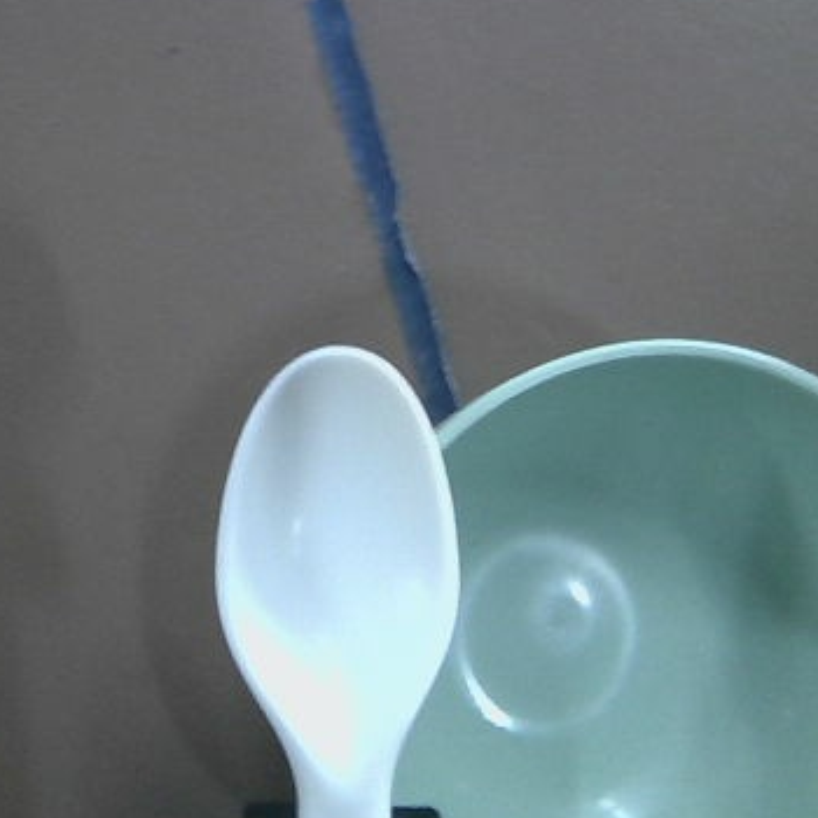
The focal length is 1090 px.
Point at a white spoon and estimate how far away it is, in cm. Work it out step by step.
Position in the image: (337, 552)
Endpoints: (218, 594), (456, 594)
Size in the image = 456 - 218 = 238 px
True size ≈ 3.5 cm
Depth = focal length × true size / size in the image = 1090 × 3.5 / 238 = 16.0 cm
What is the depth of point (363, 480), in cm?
16.6
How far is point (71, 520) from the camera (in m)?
0.249
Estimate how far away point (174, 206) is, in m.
0.254
